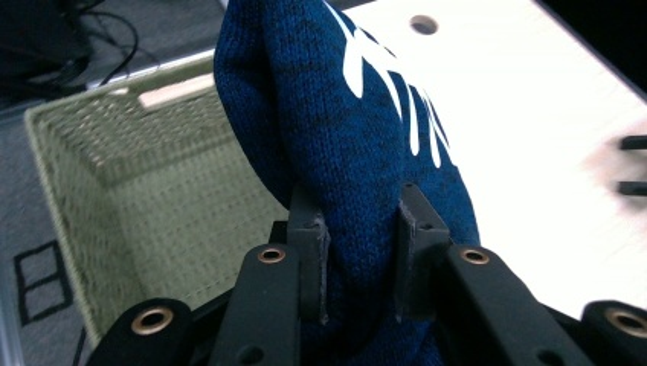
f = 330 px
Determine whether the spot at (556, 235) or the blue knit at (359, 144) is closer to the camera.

That's the blue knit at (359, 144).

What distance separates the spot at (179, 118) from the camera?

Looks like 39.6cm.

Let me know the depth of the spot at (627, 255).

Close to 43.4cm.

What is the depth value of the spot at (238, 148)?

42.9cm.

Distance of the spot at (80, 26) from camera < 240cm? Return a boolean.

True

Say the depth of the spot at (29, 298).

Its depth is about 76.2cm.

